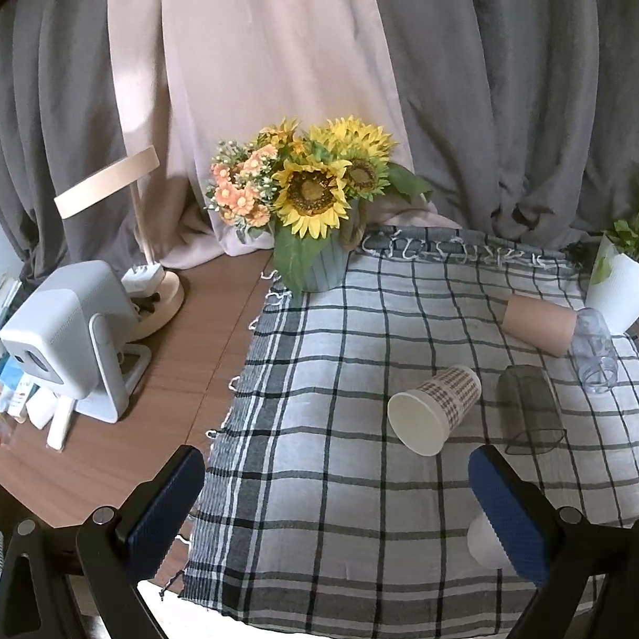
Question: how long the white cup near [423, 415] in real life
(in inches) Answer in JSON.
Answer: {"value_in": 4.1}

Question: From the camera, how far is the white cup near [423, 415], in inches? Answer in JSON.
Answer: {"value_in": 11.7}

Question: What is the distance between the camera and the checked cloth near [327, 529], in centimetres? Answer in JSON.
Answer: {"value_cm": 28.0}

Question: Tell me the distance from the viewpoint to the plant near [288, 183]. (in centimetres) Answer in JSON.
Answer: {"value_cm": 32.5}

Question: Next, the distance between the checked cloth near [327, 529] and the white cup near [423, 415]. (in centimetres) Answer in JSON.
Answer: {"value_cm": 14.4}

